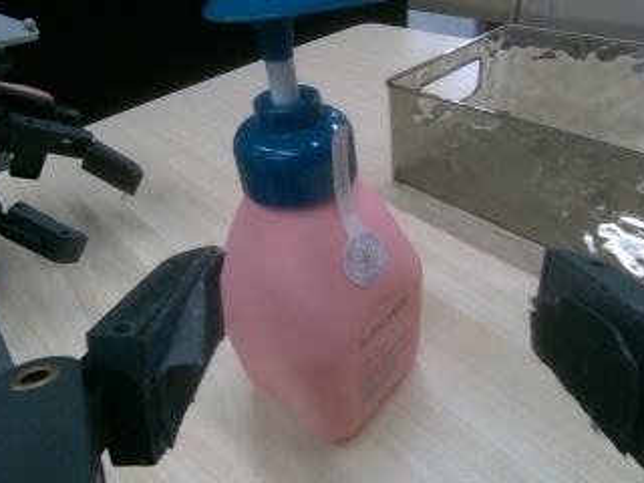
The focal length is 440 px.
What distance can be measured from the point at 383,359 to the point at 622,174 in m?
0.145

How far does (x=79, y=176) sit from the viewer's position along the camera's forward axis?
0.407 meters

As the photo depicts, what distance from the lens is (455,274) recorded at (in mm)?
256

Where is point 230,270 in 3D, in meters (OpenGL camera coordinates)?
(-0.033, -0.010, -0.158)

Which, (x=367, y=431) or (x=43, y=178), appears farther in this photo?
(x=43, y=178)

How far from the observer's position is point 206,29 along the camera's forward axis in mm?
1124

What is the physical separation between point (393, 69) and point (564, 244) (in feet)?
1.148

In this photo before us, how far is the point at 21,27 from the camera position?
25.5cm

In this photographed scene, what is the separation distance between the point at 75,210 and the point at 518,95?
390 millimetres

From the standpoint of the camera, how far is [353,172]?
0.454 ft

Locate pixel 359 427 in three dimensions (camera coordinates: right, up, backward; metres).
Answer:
(0.017, -0.083, -0.194)

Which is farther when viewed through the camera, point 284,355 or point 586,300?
point 284,355

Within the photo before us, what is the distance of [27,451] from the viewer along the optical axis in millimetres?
50

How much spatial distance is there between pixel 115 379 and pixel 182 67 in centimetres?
118.0

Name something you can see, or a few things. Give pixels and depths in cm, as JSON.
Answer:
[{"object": "bottle", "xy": [318, 302], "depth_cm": 14.1}, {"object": "bin", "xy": [594, 182], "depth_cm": 21.4}]

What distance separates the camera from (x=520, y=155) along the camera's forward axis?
0.239m

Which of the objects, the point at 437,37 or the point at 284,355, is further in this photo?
the point at 437,37

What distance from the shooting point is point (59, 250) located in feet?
0.813
